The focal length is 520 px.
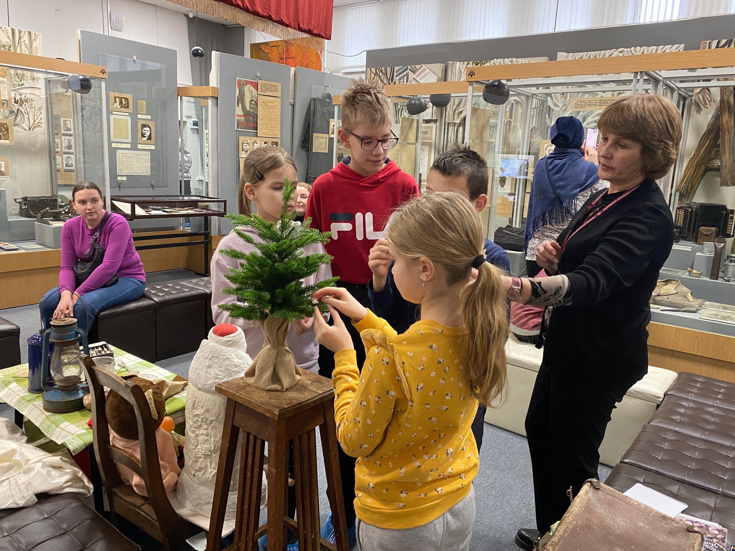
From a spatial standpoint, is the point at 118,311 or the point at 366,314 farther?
the point at 118,311

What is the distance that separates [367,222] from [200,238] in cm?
572

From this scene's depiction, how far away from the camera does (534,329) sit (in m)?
2.46

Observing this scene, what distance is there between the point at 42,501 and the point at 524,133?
12.6ft

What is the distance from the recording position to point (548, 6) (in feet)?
25.7

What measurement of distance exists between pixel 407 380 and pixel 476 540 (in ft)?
4.99

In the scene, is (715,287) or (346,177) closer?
(346,177)

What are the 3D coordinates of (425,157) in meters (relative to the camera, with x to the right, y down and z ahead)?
(0.59, -1.20, 5.30)

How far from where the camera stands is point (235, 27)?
38.2 ft

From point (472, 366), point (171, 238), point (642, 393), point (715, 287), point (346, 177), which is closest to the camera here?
point (472, 366)

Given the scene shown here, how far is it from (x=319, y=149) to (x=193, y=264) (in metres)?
2.49

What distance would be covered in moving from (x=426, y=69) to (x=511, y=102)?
2531 millimetres

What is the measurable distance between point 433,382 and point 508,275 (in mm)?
498

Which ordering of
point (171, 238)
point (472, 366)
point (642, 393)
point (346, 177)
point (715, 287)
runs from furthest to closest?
1. point (171, 238)
2. point (715, 287)
3. point (642, 393)
4. point (346, 177)
5. point (472, 366)

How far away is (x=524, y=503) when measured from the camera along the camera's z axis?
255 centimetres

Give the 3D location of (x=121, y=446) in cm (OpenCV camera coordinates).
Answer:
(-91, 63, 195)

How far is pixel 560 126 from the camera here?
3.02 meters

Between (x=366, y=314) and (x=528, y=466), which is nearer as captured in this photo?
(x=366, y=314)

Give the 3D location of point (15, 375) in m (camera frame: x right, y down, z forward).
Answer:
(-1.72, 0.49, 2.57)

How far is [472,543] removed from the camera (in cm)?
225

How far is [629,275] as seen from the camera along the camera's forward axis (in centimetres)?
153

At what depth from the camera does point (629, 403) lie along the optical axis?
2863 mm

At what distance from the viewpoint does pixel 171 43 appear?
10.9 m
